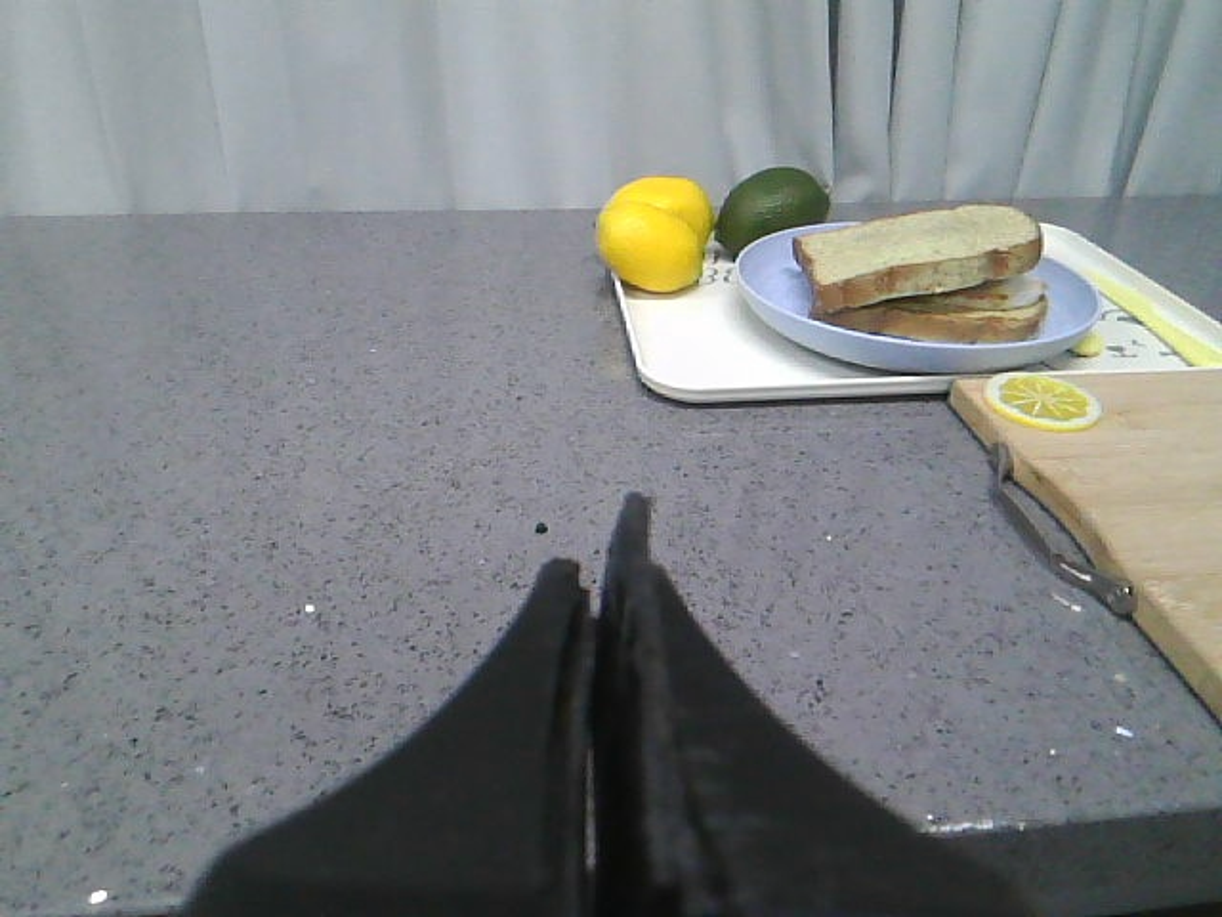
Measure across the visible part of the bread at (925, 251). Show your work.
Real size ≈ 14.0 cm
Edges: (806, 276), (1040, 229)
Size in pixels = sqrt((1040 - 806)^2 + (276 - 229)^2) = 239 px
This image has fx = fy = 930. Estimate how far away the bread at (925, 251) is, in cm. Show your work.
Depth = focal length * real size / size in pixels = 930 * 14.0 / 239 = 54.5 cm
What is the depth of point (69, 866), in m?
0.28
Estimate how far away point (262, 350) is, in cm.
58.5
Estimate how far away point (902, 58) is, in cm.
81.2
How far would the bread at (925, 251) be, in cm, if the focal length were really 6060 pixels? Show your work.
Depth = focal length * real size / size in pixels = 6060 * 14.0 / 239 = 355.0 cm
